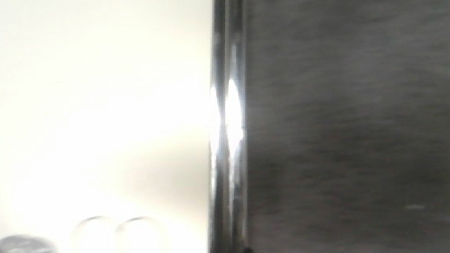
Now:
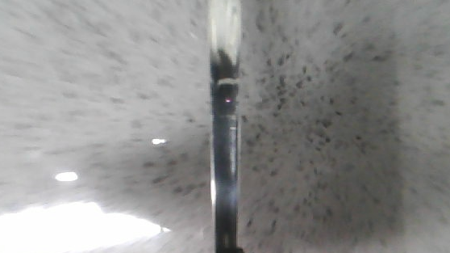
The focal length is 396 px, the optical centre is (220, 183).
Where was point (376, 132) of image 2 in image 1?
out of view
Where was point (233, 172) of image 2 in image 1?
moved
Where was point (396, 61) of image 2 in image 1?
out of view
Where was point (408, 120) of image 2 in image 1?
out of view
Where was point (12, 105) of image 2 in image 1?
out of view
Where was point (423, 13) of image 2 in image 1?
out of view
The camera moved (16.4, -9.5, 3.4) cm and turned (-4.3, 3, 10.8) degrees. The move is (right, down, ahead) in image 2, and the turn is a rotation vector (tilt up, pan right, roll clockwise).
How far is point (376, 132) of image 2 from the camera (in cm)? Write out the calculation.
In image 1: out of view, so can't triangulate
Estimated depth ≈ 14.7 cm
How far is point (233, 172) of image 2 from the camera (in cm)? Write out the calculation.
In image 1: it moved, so can't triangulate
Estimated depth ≈ 13.4 cm
